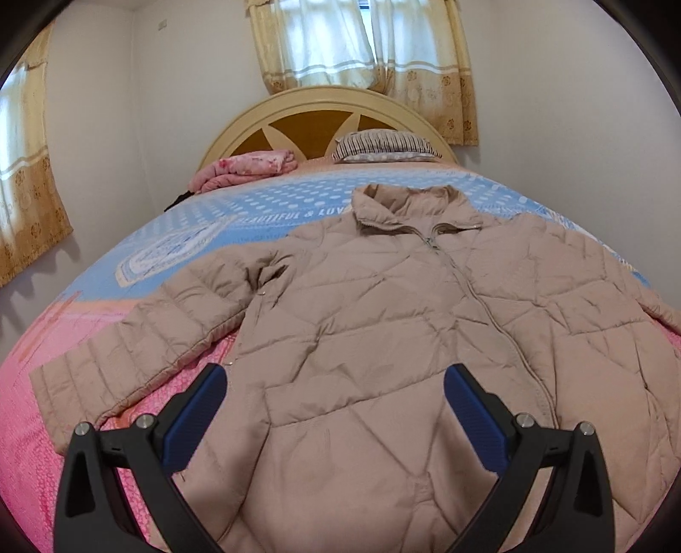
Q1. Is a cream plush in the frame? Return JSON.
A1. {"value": false}

Q2. I'd like the distance from the camera to the surface at (388, 150). Give it in metres. Return JSON.
A2. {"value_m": 1.26}

Q3. Give the pixel coordinates of a beige puffer jacket. Return JSON.
A3. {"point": [383, 323]}

Q4. What's the distance to the surface at (360, 387) from the camera position (metres)? Return JSON.
A4. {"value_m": 0.15}

